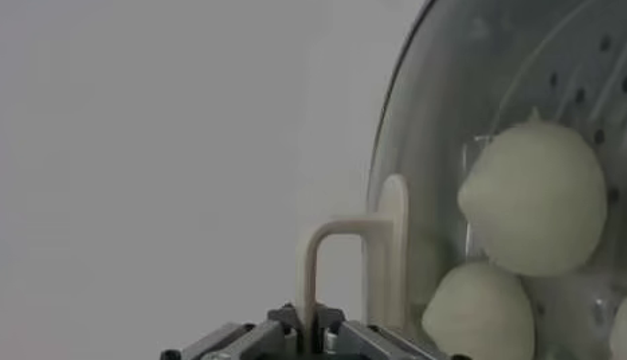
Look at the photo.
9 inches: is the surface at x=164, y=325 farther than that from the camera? yes
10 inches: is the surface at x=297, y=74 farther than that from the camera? yes
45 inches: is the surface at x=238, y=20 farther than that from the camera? no
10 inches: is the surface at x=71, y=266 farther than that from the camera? yes
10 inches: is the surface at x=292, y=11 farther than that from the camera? yes
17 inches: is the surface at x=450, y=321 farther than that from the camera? no
